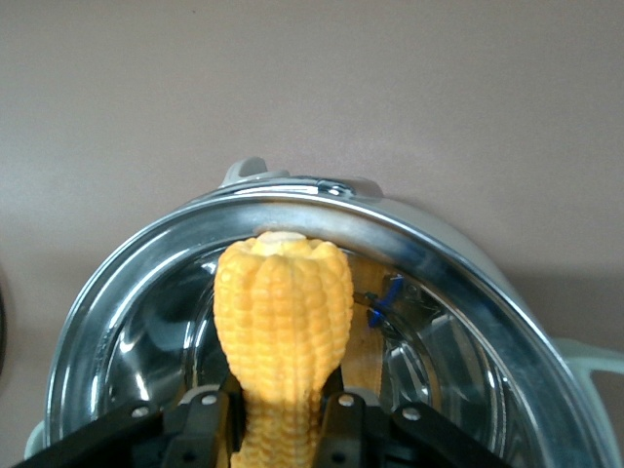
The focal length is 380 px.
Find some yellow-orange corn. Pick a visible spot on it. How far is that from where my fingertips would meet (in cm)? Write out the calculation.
Where the fingertips would meet: at (289, 372), depth: about 16.4 cm
Yellow-orange corn: at (283, 312), depth: about 12.1 cm
Ahead = object depth - fingertip depth = 12.1 - 16.4 = -4.3 cm
Right of the fingertips: about 0.1 cm
Down from the fingertips: about -3.5 cm
Distance = sqrt(ahead^2 + right^2 + down^2) = sqrt((-4.3)^2 + 0.1^2 + (-3.5)^2) = 5.5 cm
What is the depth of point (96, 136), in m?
0.333
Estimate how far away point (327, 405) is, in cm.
11.6
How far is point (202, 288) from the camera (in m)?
0.178
